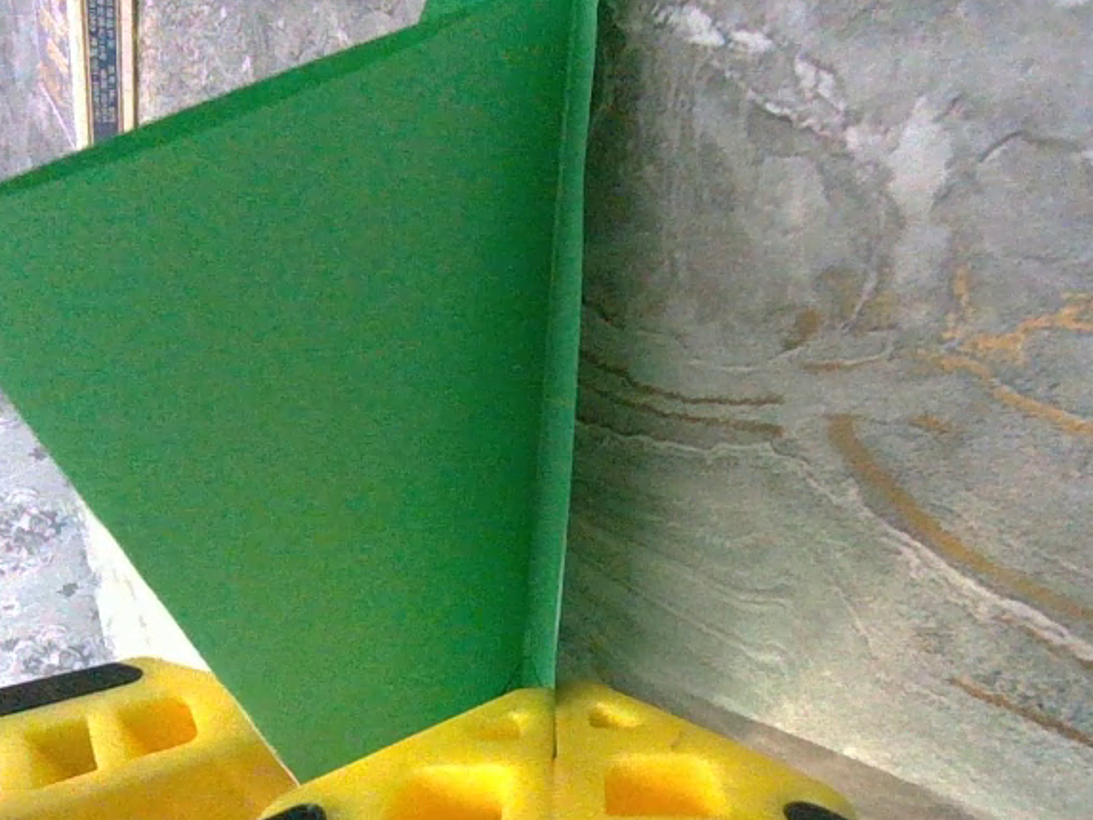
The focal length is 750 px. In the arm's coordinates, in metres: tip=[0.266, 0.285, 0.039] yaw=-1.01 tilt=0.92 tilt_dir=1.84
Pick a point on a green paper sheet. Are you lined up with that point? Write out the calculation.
Green paper sheet: pixel (279, 315)
Where the gripper would land if lowered vertically: (677, 664)
Offset right in the picture: about -0.011 m
Offset up in the picture: about 0.050 m
Picture right, in the arm's axes = (cos(yaw), sin(yaw)) = (cos(-1.01), sin(-1.01)) = (0.532, -0.847)
Picture up, in the arm's axes = (-sin(yaw), cos(yaw)) = (0.847, 0.532)
Move = offset right * picture right + offset up * picture up = -0.011 * (0.532, -0.847) + 0.050 * (0.847, 0.532) = (0.036, 0.036) m
Goal = tip + move = (0.266, 0.285) + (0.036, 0.036) = (0.302, 0.321) m
Distance to move = sqrt(0.036^2 + 0.036^2) = 0.051 m
Lined up (within 0.02 m)? 0.051 >= 0.02, so no
